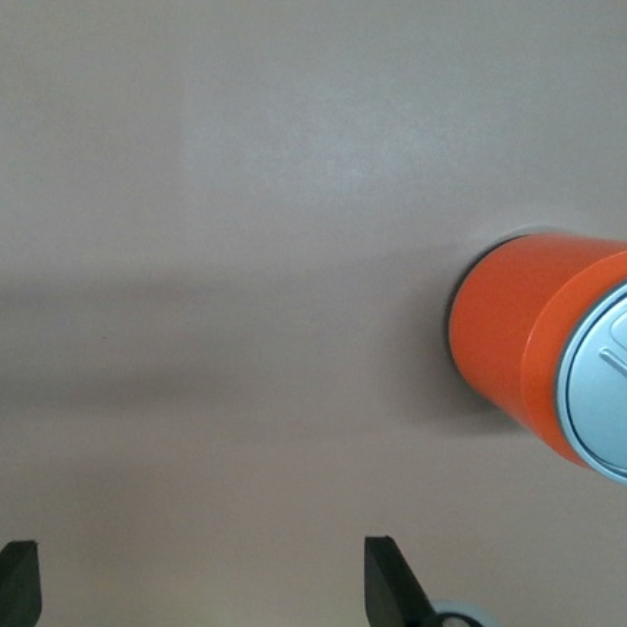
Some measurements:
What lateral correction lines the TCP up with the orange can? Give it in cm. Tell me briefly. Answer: 24.3 cm right, roughly.
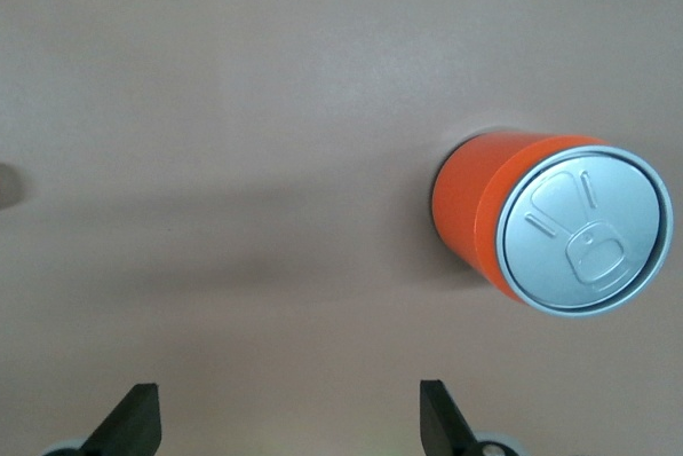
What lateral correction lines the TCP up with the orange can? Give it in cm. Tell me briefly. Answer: 23.4 cm right, roughly.
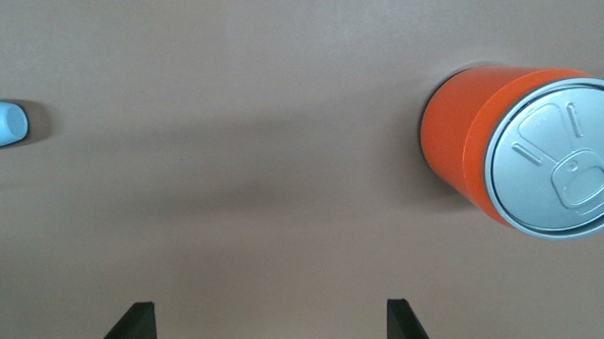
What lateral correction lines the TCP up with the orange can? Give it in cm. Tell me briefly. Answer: 23.4 cm right, roughly.
